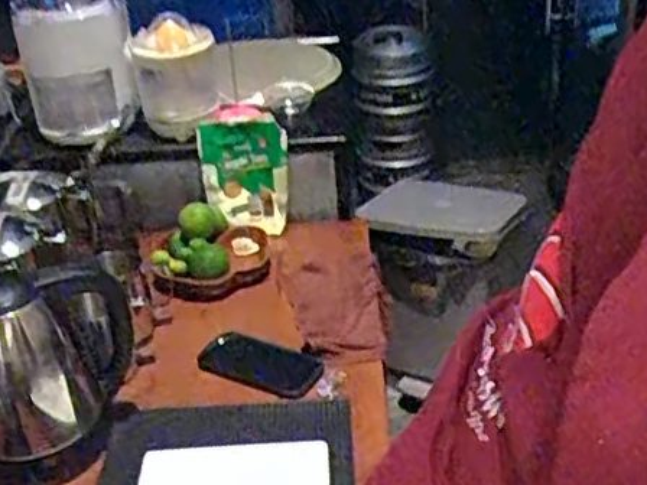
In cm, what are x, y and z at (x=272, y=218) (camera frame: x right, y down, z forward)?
(-8.8, -4.1, 149.8)

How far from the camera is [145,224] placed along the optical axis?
140.5 centimetres

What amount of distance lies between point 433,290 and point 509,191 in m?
0.383

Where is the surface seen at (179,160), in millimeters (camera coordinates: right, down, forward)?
(-245, -139, 1479)

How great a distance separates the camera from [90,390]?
3.585 feet

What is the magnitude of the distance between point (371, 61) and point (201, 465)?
6.551 ft

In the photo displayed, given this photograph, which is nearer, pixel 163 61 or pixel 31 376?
pixel 31 376

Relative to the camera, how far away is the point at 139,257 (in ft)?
4.399

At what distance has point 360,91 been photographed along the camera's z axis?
2.695 metres

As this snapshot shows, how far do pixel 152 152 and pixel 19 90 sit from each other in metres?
0.441

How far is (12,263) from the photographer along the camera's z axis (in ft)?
3.524

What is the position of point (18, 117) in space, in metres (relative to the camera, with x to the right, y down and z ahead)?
(-0.637, -0.261, 1.805)

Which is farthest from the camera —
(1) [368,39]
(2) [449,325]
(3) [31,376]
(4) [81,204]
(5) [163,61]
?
(1) [368,39]

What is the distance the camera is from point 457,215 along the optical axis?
6.376 ft

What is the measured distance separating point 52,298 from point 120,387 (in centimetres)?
19.8

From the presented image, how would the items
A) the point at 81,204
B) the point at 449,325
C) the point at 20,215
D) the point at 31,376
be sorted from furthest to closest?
the point at 449,325 → the point at 81,204 → the point at 20,215 → the point at 31,376

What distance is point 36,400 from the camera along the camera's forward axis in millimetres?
1034

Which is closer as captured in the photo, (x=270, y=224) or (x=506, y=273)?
(x=270, y=224)

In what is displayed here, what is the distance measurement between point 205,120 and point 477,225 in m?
0.724

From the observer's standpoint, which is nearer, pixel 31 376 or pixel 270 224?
pixel 31 376

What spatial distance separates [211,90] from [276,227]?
0.271 meters

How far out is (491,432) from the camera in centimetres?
31.3

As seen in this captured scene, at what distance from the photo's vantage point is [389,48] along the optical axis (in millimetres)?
2908
